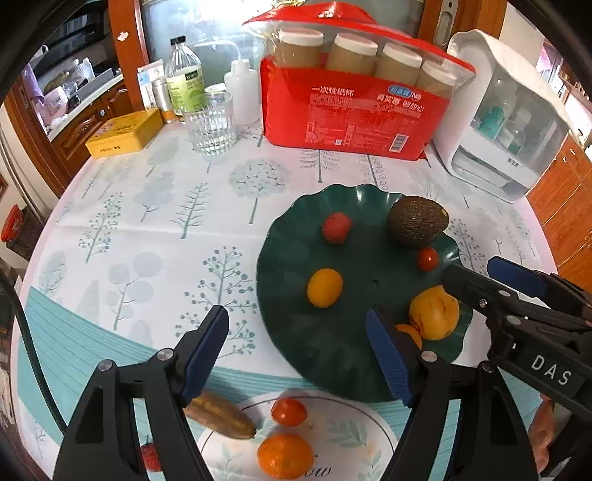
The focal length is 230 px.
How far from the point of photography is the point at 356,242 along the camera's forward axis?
251 mm

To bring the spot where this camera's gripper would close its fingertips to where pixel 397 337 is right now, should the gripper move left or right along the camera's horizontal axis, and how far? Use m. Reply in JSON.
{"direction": "right", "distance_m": 0.044}

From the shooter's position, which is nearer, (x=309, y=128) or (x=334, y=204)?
(x=334, y=204)

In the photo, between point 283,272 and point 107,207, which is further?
point 107,207

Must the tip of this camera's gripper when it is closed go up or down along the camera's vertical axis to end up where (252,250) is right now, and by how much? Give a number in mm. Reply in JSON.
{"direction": "up", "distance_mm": 35}

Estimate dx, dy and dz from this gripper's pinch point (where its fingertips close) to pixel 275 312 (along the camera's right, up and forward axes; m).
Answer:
(-0.016, -0.020, 0.064)

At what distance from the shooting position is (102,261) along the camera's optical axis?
8.93 inches

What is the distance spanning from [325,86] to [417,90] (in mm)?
128

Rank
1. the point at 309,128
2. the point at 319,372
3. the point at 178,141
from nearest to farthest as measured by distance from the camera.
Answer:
the point at 319,372 < the point at 309,128 < the point at 178,141

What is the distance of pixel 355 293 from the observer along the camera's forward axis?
8.73 inches

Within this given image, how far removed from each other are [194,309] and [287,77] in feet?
0.942

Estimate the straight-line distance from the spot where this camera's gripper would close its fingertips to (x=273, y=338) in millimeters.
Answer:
64

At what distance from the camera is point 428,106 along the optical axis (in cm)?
23.6

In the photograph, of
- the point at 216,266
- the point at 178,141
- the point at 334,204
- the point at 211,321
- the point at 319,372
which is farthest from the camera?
the point at 178,141

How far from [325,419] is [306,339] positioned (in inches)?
3.20

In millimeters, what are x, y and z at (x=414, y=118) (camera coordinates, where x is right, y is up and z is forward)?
(177, 196, 261)

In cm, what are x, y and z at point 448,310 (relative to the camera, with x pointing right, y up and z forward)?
(13.9, -5.3, 16.5)

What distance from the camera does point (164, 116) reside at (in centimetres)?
37.9

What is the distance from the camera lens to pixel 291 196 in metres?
0.289

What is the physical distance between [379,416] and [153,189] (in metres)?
0.410

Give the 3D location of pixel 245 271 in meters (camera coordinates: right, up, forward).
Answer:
(-0.052, -0.021, 0.235)

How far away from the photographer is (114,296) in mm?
207

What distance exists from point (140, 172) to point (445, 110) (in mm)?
508

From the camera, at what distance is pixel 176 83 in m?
0.299

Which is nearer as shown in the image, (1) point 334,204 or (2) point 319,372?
(2) point 319,372

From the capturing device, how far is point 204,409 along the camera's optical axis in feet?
0.455

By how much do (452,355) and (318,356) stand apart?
0.140m
